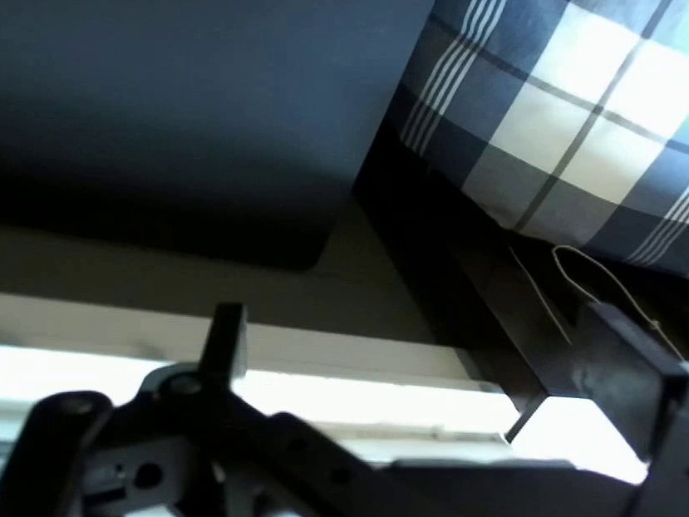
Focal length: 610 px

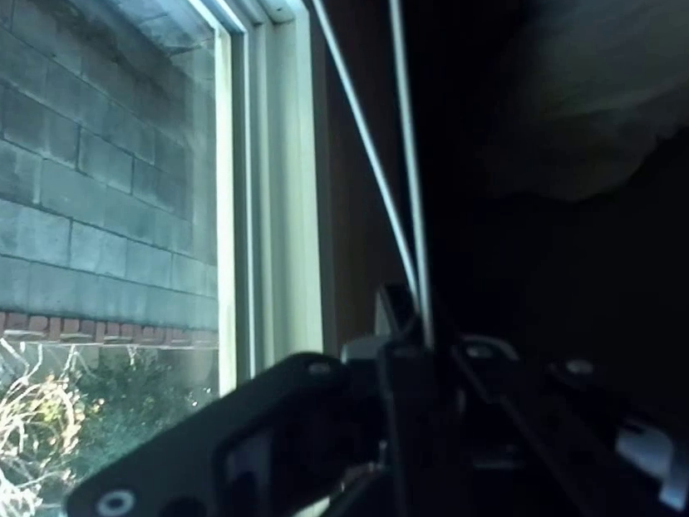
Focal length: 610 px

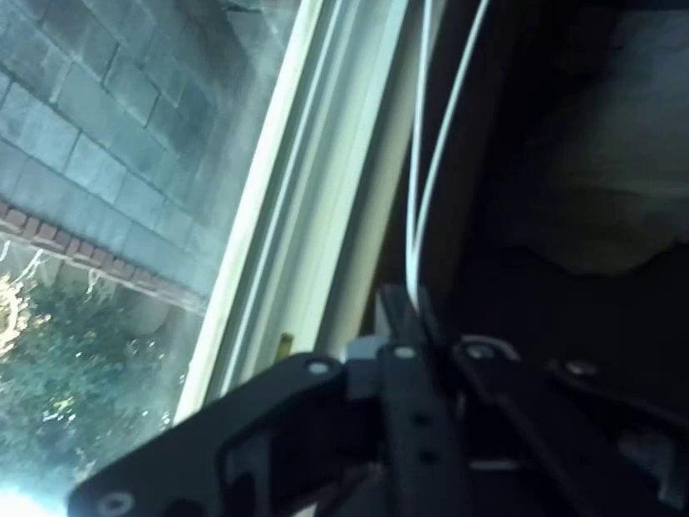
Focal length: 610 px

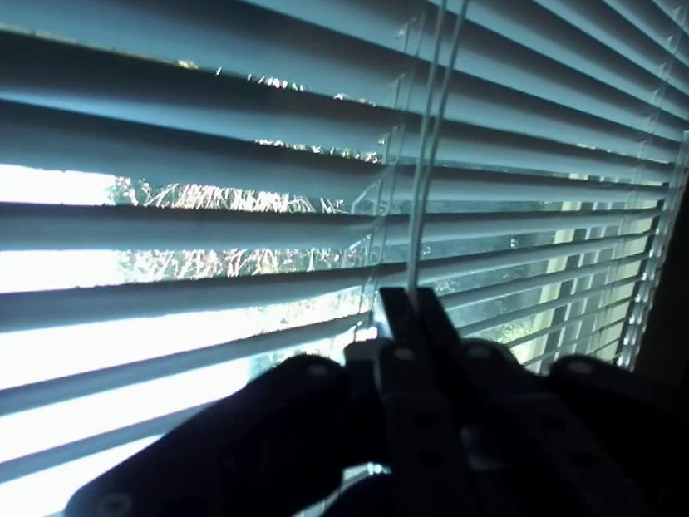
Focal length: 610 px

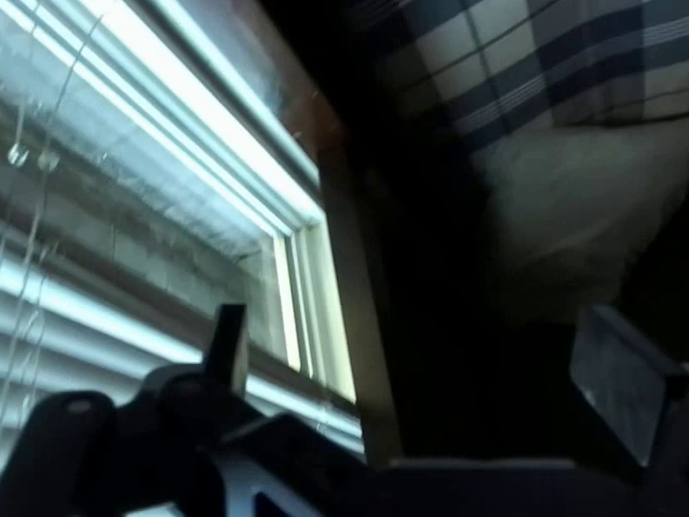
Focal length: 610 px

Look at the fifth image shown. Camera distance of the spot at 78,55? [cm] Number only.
58.8
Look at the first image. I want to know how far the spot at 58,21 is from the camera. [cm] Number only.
44.6
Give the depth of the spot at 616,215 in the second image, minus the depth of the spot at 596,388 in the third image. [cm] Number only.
117.0
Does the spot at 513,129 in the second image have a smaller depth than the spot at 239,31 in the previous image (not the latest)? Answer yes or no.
no
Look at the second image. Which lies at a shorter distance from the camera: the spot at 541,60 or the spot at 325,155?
spot at 325,155
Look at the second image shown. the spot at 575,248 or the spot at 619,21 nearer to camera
spot at 619,21
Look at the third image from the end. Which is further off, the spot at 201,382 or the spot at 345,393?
spot at 201,382
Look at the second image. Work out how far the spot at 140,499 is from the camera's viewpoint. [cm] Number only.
8.3
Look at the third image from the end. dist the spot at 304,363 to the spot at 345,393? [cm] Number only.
1.1
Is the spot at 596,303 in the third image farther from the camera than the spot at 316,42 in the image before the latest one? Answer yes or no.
yes
